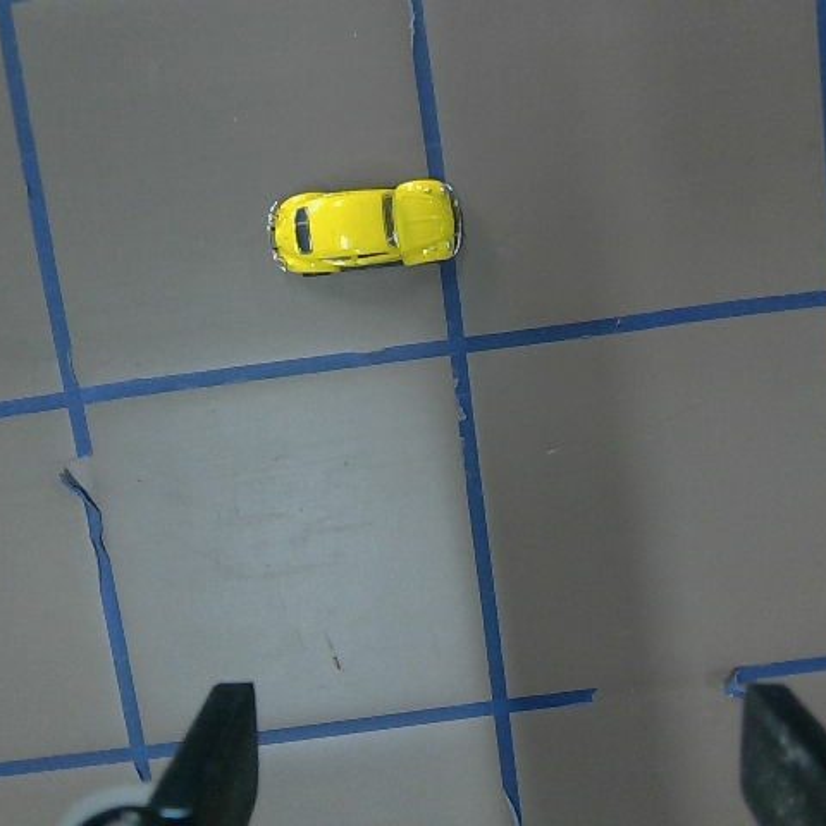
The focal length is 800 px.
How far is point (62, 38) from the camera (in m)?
0.47
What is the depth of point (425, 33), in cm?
47.5
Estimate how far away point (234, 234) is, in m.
0.49
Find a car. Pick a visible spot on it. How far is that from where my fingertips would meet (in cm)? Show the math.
Where the fingertips would meet: pixel (493, 702), depth ≈ 16.0 cm
Car: pixel (367, 228), depth ≈ 45.1 cm
Ahead = object depth - fingertip depth = 45.1 - 16.0 = 29.1 cm
Right of the fingertips ≈ -4.9 cm
Down from the fingertips ≈ -16.4 cm
Distance = sqrt(ahead^2 + right^2 + down^2) = sqrt(29.1^2 + (-4.9)^2 + (-16.4)^2) = 33.8 cm
